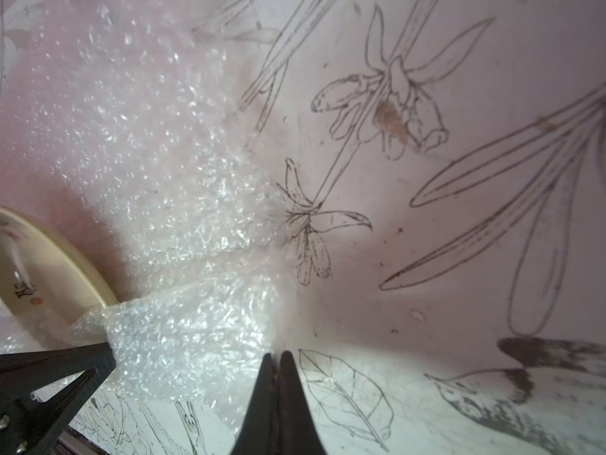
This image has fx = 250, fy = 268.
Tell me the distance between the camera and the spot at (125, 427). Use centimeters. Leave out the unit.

24

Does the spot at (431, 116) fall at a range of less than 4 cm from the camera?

no

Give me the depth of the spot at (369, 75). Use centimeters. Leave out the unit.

8

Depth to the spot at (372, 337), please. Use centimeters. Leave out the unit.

10

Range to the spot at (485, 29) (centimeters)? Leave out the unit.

7

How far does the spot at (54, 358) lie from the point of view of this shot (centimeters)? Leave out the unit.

16

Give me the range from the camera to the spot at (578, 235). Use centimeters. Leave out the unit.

7

